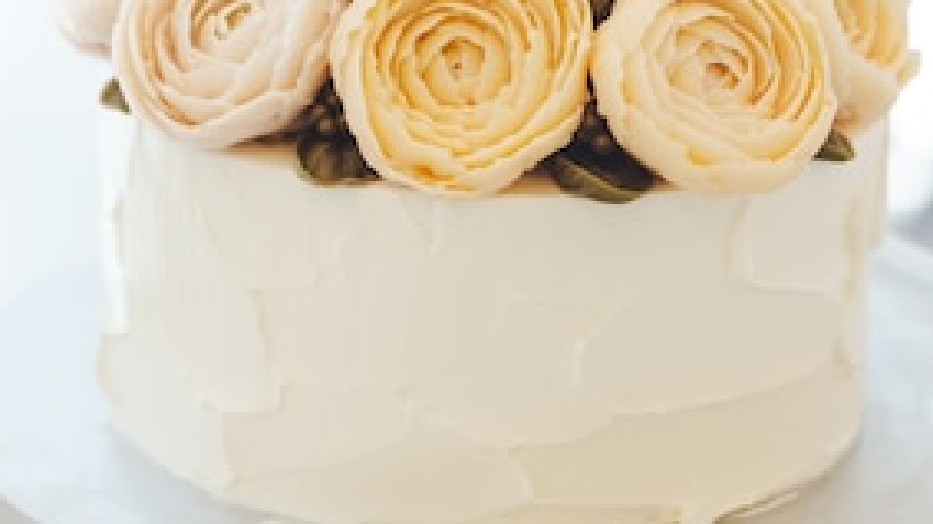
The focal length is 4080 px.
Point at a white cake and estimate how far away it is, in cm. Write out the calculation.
Position in the image: (450, 153)
Edge pixels: (107, 179), (885, 173)
Size in pixels = √((885 − 107)² + (179 − 173)²) = 778 px
Physical size ≈ 17.5 cm
Distance = focal length × physical size / size in pixels = 4080 × 17.5 / 778 = 91.8 cm
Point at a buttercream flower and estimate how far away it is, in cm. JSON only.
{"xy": [463, 64], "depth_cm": 90.1}
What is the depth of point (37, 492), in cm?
94.8
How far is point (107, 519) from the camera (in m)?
0.936
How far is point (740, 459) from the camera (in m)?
0.939
